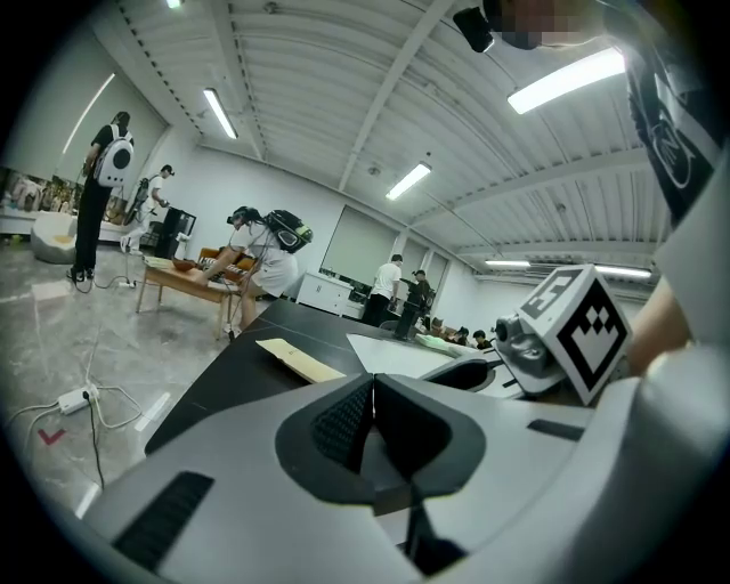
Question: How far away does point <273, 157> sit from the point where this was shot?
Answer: Roughly 9.3 feet

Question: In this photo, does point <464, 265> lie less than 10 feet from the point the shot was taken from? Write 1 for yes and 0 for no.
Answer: 0

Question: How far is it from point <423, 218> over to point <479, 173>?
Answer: Roughly 5.5 feet

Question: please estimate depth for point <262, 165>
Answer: Roughly 9.7 feet

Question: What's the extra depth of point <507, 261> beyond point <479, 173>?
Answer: Roughly 4.9 feet

